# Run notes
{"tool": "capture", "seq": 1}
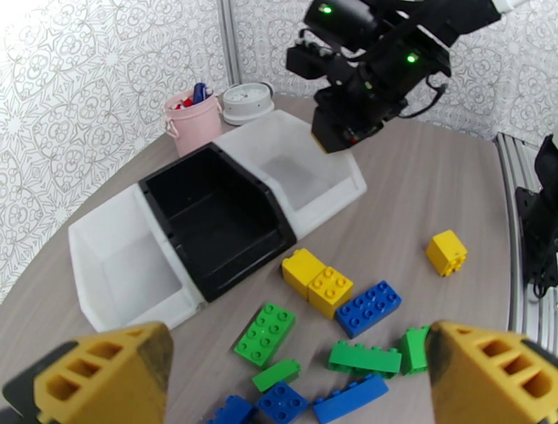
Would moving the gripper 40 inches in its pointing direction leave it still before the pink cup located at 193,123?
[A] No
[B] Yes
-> A
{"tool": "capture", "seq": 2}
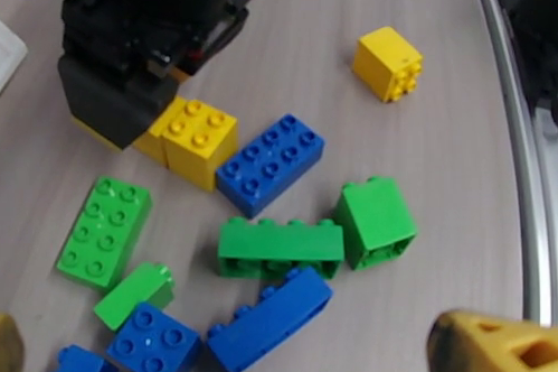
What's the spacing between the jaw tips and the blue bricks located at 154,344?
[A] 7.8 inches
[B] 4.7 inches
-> B
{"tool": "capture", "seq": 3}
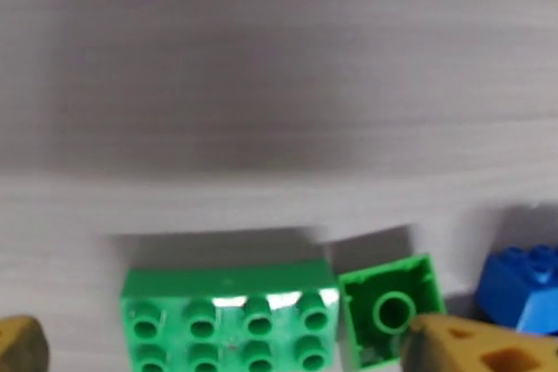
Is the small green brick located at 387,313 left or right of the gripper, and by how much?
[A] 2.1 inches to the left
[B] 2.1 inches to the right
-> B
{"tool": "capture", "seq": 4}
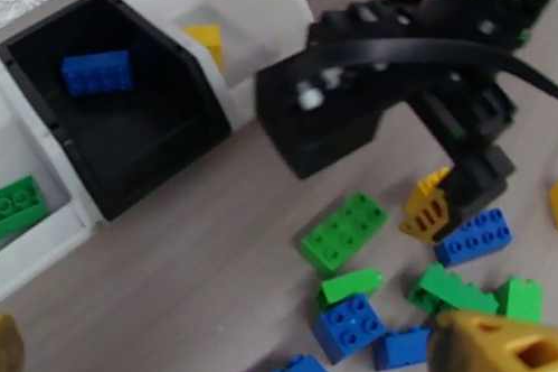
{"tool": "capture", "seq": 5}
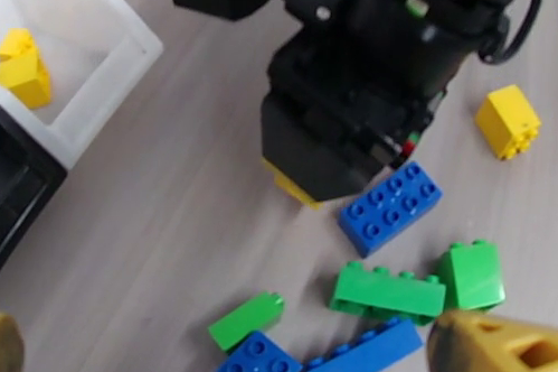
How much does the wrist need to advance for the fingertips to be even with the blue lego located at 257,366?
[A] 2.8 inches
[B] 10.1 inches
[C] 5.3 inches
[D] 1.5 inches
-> A
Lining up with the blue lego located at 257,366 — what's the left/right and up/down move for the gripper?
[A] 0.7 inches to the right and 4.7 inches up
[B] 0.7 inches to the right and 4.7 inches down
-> B
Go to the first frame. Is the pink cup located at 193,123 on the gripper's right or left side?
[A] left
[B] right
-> A
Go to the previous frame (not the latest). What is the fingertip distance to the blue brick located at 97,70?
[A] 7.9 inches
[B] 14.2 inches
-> B
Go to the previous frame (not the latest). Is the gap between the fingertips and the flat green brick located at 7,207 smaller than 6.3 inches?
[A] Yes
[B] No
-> B
